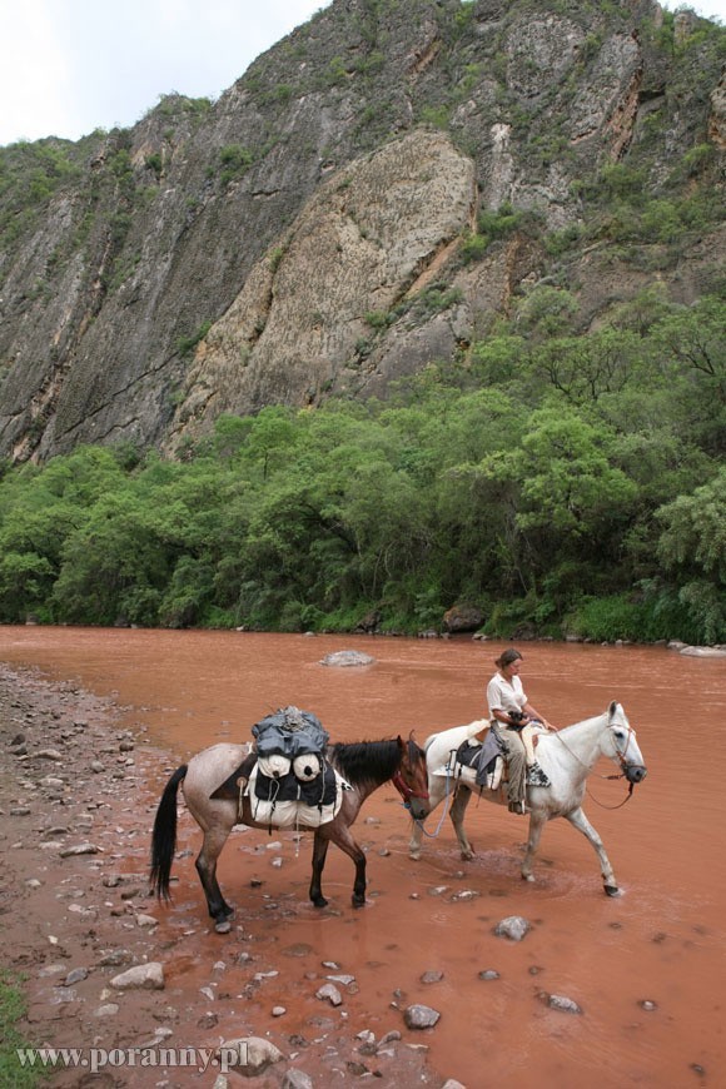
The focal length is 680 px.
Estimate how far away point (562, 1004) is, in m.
3.63
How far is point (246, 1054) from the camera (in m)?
3.18
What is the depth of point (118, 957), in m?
4.06
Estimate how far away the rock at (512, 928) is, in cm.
443.8
